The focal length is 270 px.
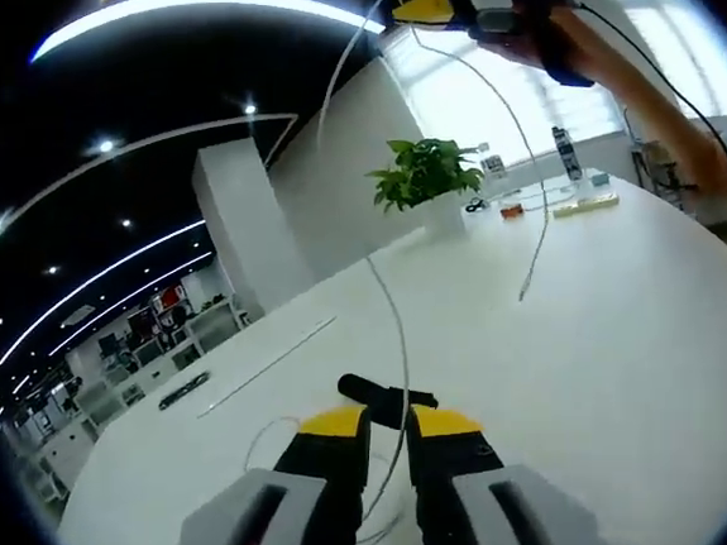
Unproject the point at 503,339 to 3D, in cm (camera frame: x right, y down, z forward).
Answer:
(10.7, 5.1, 18.0)

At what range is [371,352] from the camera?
0.873 ft

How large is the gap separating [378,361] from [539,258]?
239 mm

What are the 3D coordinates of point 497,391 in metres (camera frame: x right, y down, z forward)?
(0.079, 0.071, 0.133)

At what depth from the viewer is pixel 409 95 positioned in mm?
2100

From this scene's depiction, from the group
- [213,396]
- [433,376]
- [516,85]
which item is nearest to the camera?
[433,376]

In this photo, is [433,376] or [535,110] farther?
[535,110]

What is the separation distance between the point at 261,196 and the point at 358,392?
282.6cm

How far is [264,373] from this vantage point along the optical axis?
33.2 cm

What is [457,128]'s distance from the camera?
6.491 ft

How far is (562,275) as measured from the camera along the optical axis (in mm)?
220

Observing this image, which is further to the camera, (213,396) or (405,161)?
(405,161)

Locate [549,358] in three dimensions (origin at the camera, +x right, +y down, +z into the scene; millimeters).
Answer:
(117, 54, 133)

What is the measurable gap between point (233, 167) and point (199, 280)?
349.1cm

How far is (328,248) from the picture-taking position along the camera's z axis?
3555 mm

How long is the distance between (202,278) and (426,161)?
5.564 metres

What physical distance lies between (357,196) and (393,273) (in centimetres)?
245.1

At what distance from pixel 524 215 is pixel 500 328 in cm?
51.7

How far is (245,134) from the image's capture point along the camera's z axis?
2780mm

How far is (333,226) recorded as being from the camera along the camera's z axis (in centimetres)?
333.9

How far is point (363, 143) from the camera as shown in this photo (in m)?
2.577

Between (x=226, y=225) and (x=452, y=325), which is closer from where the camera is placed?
(x=452, y=325)

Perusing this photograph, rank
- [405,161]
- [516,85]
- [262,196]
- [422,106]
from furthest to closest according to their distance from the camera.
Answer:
[262,196] > [422,106] > [516,85] > [405,161]
